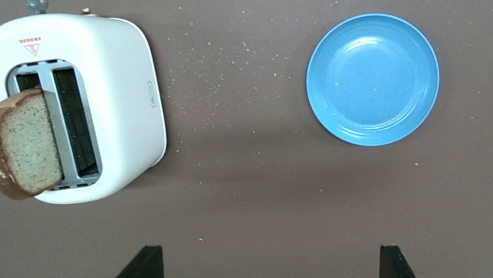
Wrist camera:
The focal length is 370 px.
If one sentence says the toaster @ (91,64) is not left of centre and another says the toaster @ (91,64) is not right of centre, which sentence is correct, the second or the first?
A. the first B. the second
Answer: B. the second
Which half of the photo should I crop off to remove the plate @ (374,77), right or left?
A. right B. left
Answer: A. right
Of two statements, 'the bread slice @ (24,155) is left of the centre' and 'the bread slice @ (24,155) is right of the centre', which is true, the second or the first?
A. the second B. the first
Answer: B. the first
